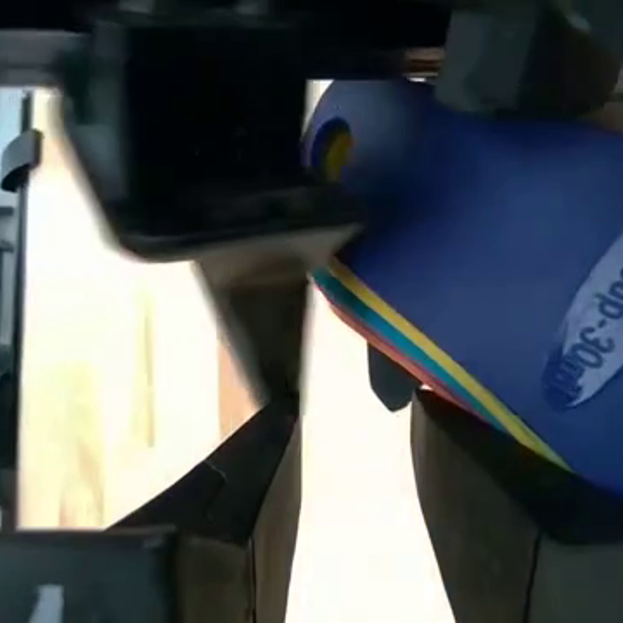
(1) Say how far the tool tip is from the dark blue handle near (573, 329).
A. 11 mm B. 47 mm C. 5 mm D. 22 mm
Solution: B.
